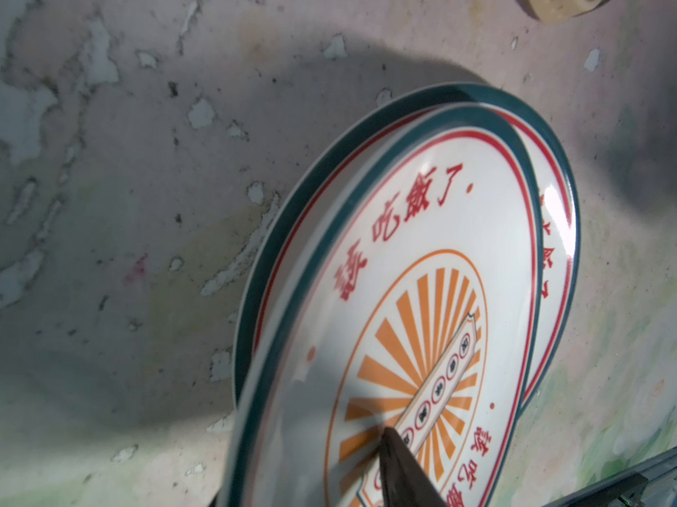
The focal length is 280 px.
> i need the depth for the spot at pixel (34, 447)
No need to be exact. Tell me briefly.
Estimated at 0.08 m.
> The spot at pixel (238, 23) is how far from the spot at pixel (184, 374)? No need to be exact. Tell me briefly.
I'd say 0.10 m.
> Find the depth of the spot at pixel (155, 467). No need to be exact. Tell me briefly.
Depth: 0.10 m.
